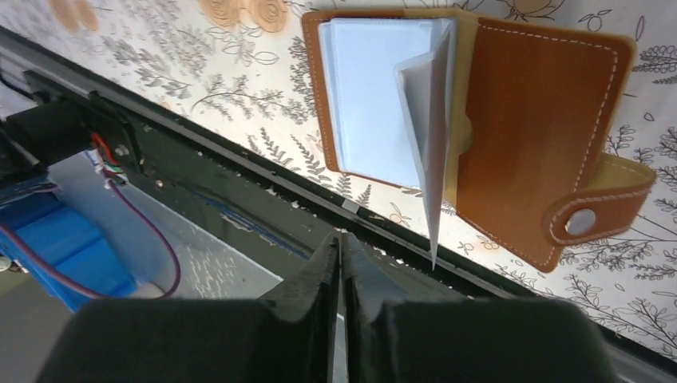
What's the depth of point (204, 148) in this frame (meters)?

0.327

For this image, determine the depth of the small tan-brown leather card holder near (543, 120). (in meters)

0.131

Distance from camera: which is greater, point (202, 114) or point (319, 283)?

point (202, 114)

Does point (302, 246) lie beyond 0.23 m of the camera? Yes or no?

Yes.

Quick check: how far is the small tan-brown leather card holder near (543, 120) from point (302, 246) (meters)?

0.241

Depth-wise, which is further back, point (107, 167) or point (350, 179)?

point (107, 167)

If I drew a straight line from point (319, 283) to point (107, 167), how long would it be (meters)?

0.515

